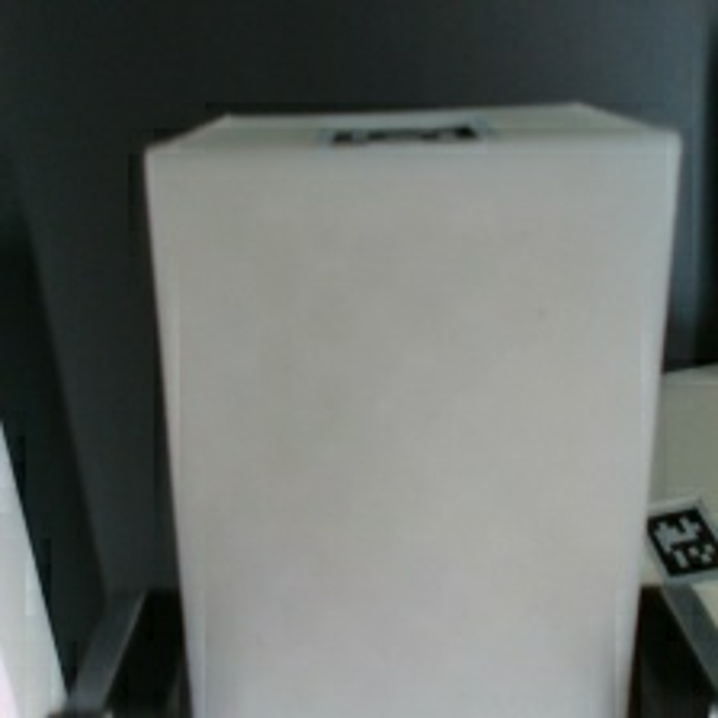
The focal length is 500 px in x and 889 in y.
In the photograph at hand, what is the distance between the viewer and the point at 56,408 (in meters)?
0.245

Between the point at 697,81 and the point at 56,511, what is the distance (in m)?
0.318

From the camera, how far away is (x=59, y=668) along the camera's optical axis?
27.5cm

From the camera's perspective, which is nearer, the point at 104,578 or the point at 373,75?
the point at 373,75

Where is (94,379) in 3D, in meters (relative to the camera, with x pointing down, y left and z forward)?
(0.007, 0.128, 0.242)

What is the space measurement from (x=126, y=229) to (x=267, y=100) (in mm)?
72

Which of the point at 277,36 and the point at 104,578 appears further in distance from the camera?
the point at 104,578

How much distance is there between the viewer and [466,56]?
0.213 meters

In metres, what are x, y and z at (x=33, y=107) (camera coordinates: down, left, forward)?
(-0.059, 0.141, 0.216)

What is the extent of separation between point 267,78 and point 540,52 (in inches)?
4.51

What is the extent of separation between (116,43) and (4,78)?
1.96 inches

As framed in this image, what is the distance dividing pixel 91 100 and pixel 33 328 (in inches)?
2.72

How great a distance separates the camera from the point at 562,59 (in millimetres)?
213

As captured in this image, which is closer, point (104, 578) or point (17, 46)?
point (17, 46)

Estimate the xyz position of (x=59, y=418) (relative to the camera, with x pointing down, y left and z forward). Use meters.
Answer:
(0.018, 0.147, 0.246)

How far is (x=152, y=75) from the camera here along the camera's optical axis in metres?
0.214

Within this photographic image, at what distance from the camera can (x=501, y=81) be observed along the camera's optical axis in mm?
215

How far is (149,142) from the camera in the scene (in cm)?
22.0

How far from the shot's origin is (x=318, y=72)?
214mm

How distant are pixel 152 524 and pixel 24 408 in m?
0.067

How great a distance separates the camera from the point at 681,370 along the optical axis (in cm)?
23.9
